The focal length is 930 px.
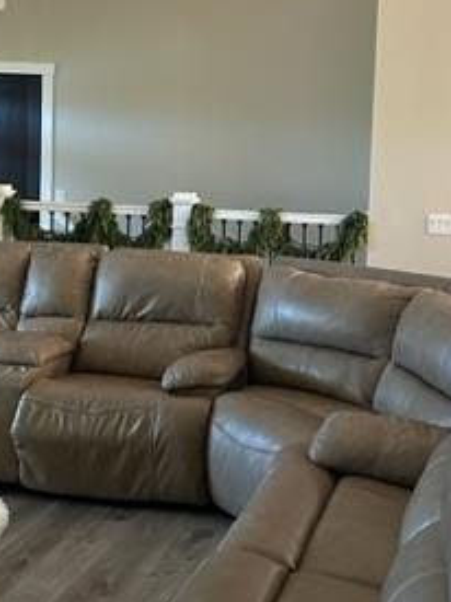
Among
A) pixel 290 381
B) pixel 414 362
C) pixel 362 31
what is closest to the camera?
pixel 414 362

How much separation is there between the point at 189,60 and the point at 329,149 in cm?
129

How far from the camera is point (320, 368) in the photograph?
13.0 feet

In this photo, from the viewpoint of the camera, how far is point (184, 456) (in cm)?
382

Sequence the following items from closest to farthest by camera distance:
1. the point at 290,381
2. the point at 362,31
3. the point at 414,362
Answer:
the point at 414,362, the point at 290,381, the point at 362,31

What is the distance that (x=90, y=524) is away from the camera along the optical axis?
3786 mm

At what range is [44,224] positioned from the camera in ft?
22.4

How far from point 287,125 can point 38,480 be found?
383cm

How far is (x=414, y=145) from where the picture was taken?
5.45m

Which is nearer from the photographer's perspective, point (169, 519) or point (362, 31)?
point (169, 519)

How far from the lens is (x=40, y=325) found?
4461mm

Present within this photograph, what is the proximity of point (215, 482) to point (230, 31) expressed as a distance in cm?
421

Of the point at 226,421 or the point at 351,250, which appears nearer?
the point at 226,421

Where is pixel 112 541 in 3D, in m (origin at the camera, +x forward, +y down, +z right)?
(3.62, 0.90, -0.42)

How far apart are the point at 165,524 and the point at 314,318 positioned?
1.04m

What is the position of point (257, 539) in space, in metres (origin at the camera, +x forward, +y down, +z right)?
(2.42, 0.60, 0.08)

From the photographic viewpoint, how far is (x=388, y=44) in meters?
5.39

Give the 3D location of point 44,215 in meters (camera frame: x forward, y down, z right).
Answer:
(6.83, -0.63, -1.31)

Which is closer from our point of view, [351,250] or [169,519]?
[169,519]

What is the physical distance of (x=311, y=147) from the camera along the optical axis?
6.93m

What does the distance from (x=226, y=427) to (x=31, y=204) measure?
11.1 feet

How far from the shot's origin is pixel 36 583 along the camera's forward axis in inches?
129

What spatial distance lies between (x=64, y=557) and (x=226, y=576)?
4.69 feet
